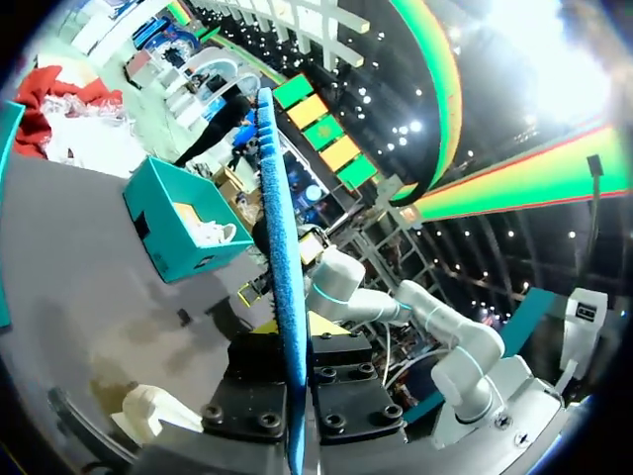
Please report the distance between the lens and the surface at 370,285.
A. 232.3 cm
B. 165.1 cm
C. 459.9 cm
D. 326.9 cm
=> A
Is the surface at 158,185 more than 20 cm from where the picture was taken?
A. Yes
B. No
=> A
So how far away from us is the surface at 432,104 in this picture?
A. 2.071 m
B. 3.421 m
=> B
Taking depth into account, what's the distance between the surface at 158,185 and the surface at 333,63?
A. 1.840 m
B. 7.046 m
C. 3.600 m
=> B
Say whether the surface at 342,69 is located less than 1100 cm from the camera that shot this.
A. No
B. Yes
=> B
